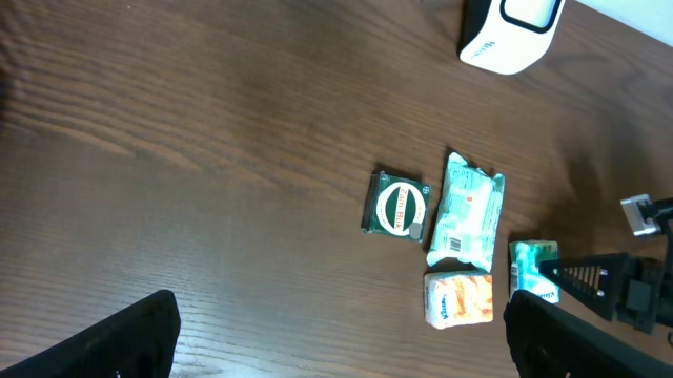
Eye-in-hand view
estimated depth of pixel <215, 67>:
339 mm
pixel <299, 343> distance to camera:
348 mm
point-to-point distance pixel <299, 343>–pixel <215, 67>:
292 mm
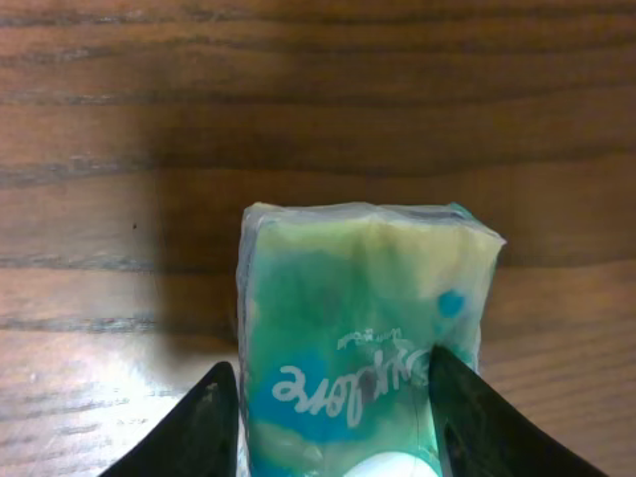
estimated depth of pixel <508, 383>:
123 mm
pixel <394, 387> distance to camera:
89 mm
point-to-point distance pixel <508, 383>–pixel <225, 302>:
83 mm
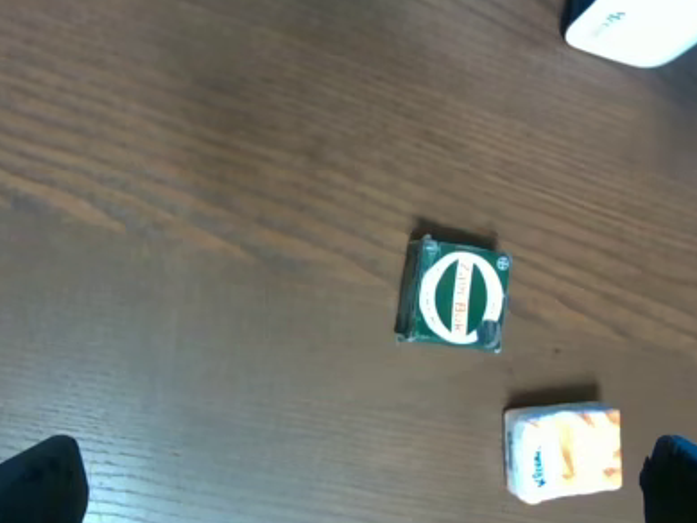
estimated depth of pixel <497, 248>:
393 mm
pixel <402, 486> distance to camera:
367 mm
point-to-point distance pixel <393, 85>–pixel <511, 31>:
100 mm
